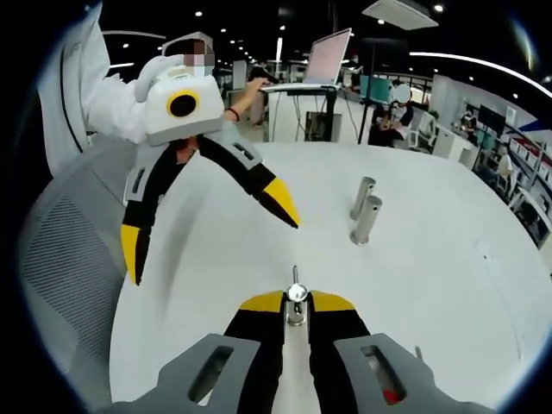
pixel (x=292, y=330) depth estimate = 14.2 centimetres
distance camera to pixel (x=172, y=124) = 11.9 centimetres
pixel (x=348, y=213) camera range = 27.0 centimetres
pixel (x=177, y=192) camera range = 30.4 centimetres
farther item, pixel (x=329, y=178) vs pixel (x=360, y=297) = Pixel (x=329, y=178)
